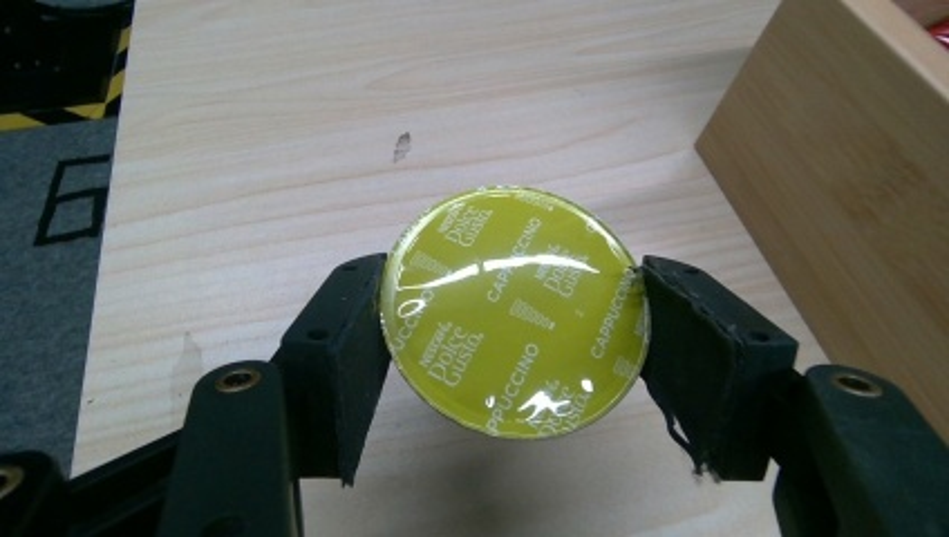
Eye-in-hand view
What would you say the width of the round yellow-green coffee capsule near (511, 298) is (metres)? 0.047
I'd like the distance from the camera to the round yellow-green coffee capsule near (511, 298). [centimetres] 8.5
